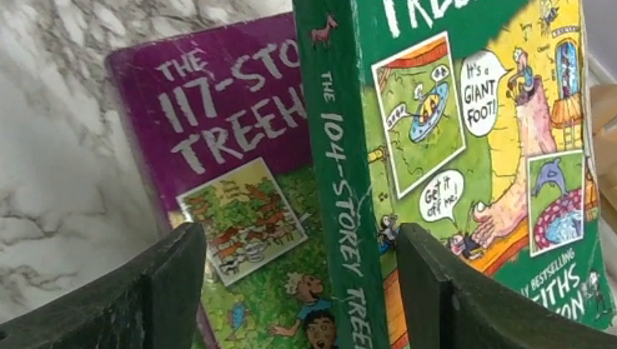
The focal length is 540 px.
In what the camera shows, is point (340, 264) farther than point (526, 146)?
No

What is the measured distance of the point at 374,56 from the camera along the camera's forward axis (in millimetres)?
142

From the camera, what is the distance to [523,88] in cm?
19.2

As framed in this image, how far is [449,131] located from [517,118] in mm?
40

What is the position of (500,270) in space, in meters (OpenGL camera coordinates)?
(0.069, -0.035, -0.193)

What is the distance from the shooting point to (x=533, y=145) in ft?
0.653

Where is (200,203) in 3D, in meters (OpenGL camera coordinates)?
(-0.041, -0.011, -0.206)

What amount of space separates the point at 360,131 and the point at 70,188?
207mm

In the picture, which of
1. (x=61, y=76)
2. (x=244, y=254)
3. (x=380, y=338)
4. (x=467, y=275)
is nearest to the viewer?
(x=467, y=275)

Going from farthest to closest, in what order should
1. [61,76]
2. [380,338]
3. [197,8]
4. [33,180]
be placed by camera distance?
[197,8] → [61,76] → [33,180] → [380,338]

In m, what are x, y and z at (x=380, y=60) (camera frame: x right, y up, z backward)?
(0.019, 0.030, -0.144)

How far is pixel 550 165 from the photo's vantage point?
0.679 feet

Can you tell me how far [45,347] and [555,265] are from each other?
0.198 m

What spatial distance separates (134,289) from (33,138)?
23.3 cm

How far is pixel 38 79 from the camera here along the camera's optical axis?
1.001ft

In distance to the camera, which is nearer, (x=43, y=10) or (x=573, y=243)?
(x=573, y=243)

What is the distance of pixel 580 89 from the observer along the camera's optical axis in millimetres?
216

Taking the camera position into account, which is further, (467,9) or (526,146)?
(526,146)

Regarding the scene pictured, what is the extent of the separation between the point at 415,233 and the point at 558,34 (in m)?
0.120

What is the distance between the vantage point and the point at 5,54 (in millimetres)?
302

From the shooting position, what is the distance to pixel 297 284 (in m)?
0.208

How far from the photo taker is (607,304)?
23.6 cm

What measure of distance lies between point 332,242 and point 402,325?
0.032 m
